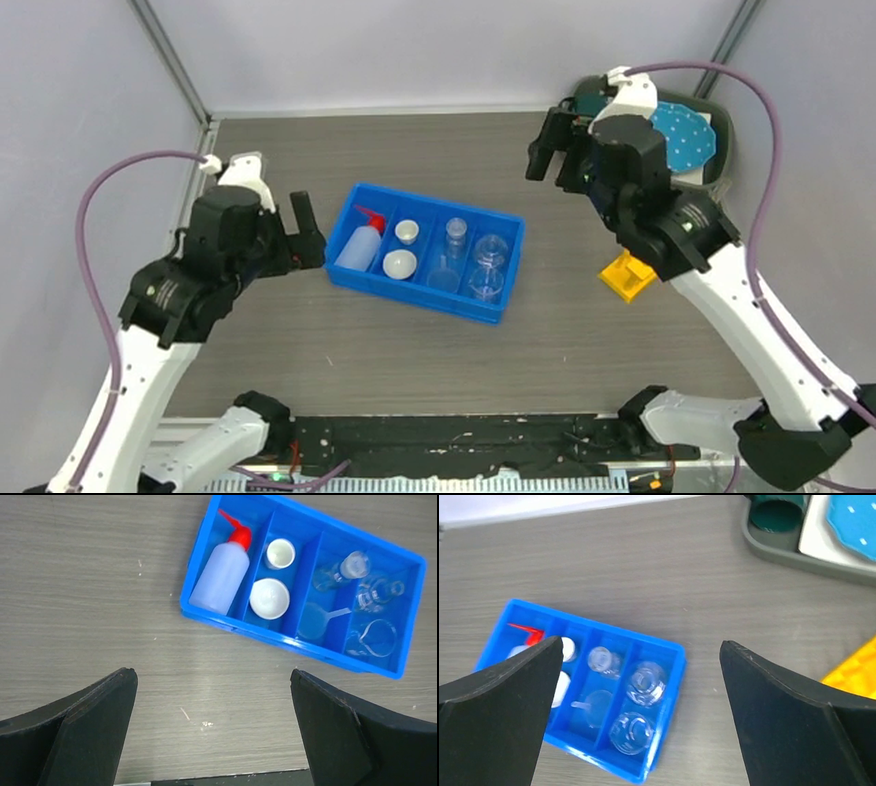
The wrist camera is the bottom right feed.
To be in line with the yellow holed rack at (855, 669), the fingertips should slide 31.3 centimetres right.
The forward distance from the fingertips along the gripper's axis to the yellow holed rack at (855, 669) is 12.0 centimetres.
